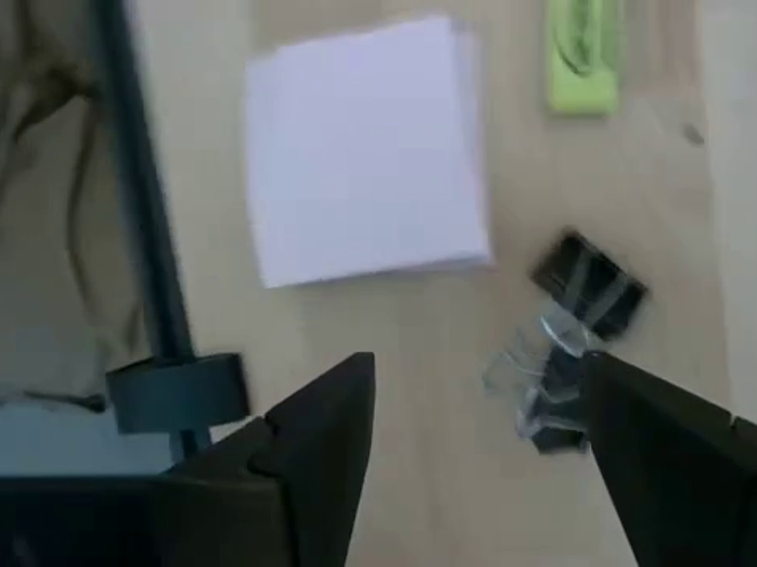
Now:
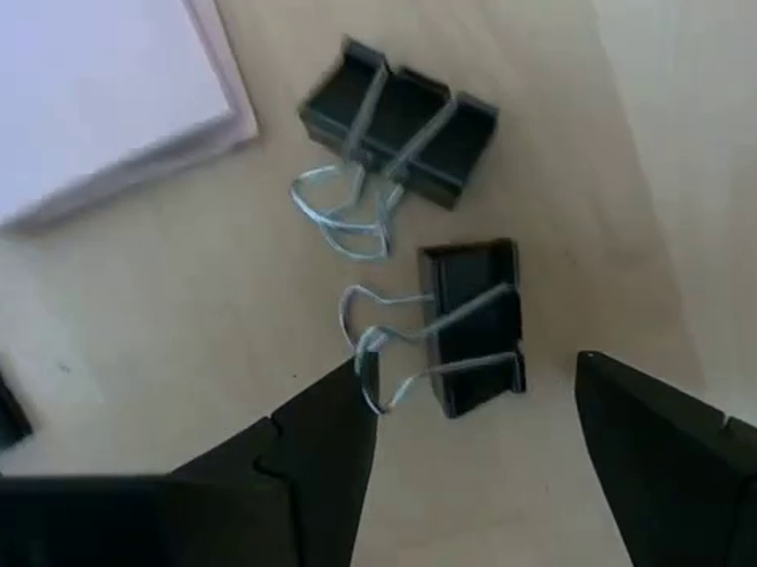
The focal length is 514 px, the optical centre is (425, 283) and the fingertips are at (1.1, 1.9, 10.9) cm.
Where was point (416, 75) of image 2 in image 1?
[606, 259]
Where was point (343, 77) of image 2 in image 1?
[565, 250]
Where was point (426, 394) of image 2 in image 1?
[529, 437]
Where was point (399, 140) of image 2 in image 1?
[592, 297]
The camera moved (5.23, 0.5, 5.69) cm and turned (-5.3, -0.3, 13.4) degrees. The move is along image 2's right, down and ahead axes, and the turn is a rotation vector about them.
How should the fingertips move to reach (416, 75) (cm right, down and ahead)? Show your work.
Same point in image 1: (606, 259)
Lens distortion: small
Without the rotation = (606, 259) rotated by (5.3, 0.3, -13.4) degrees = (595, 169)
Disparity in x = 595 - 416 = 179 px
Pixels from centre = 595 - 425 = 170 px
Depth = (focal length · move right - pixels from centre · move ahead) / disparity = (514 · 5.23 - 170 · 5.69) / 179 = (2688.22 - 967.3) / 179 = 1720.92 / 179 = 9.6 cm
Right of the camera = (x - centre x) · depth / focal length = (416 - 425) · 9.6 / 514 = -0.2 cm
Down from the camera = (y - centre y) · depth / focal length = (75 - 283) · 9.6 / 514 = -3.9 cm
From the fingertips = (right, down, depth) - fingertips = (-0.2, -3.9, 9.6) - (1.1, 1.9, 10.9) = (-1.3, -5.8, -1.3) cm
Between the fingers? no
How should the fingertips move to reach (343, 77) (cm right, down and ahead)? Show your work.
Same point in image 1: (565, 250)
Lens distortion: small
Without the rotation = (565, 250) rotated by (5.3, 0.3, -13.4) degrees = (553, 170)
Disparity in x = 553 - 343 = 210 px
Pixels from centre = 553 - 425 = 128 px
Depth = (focal length · move right - pixels from centre · move ahead) / disparity = (514 · 5.23 - 128 · 5.69) / 210 = (2688.22 - 728.32) / 210 = 1959.9 / 210 = 9.3 cm
Right of the camera = (x - centre x) · depth / focal length = (343 - 425) · 9.3 / 514 = -1.5 cm
Down from the camera = (y - centre y) · depth / focal length = (77 - 283) · 9.3 / 514 = -3.7 cm
From the fingertips = (right, down, depth) - fingertips = (-1.5, -3.7, 9.3) - (1.1, 1.9, 10.9) = (-2.6, -5.6, -1.6) cm
Between the fingers? no
